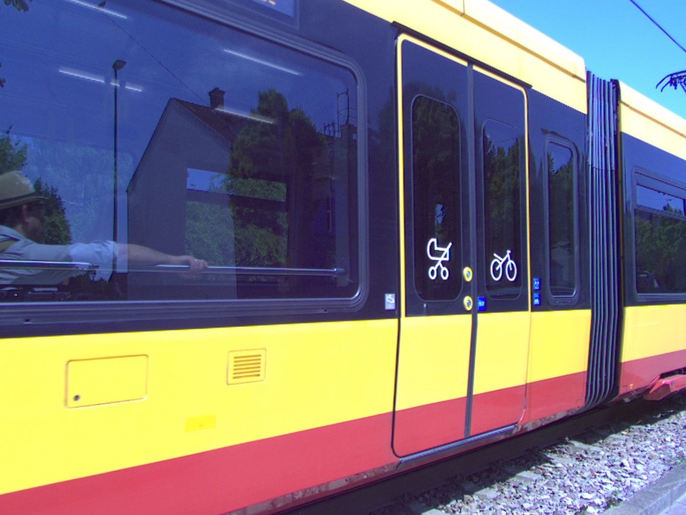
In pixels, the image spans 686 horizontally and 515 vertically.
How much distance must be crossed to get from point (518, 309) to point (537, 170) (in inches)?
63.0

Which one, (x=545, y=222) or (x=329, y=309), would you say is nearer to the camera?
(x=329, y=309)

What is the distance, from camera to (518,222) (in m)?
4.28

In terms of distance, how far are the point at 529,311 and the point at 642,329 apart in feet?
7.58

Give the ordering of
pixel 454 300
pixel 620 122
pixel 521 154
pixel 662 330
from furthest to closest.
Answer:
pixel 662 330
pixel 620 122
pixel 521 154
pixel 454 300

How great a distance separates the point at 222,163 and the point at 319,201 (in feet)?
5.56

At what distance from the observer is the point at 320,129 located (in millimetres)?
2981

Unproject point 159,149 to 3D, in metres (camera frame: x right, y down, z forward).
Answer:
(-1.57, -0.89, 4.86)

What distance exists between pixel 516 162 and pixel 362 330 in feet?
6.39

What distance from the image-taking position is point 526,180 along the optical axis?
446 centimetres

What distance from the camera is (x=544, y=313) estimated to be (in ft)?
14.9

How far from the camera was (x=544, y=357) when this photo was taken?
453cm

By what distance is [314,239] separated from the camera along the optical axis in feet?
9.85

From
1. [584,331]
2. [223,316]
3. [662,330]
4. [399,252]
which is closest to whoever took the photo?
[223,316]

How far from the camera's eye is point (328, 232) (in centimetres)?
297

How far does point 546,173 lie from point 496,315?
119 cm

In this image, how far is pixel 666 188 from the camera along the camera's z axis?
6651 mm

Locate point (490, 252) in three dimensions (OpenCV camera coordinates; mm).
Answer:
(1070, -28, 4472)

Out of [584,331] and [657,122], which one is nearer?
[584,331]

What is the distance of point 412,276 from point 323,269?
59 centimetres

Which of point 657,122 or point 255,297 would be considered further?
point 657,122

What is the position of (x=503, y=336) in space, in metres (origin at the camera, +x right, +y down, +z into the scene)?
(1.08, 0.52, 4.10)

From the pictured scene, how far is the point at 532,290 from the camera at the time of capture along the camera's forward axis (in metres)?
4.43
